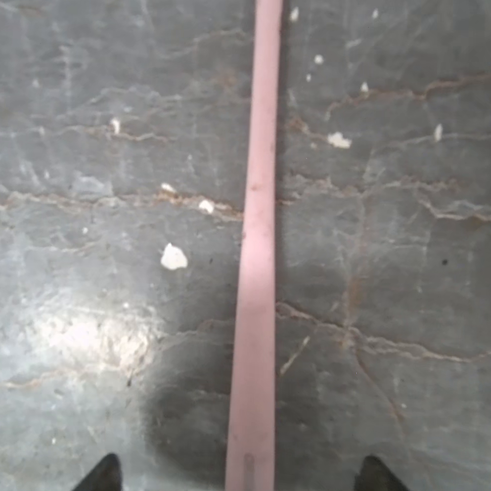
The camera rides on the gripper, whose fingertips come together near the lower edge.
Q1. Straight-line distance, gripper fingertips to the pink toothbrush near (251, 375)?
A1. My estimate: 2.5 centimetres.

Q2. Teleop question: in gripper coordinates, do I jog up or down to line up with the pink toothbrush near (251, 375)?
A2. It's up in the gripper's frame.

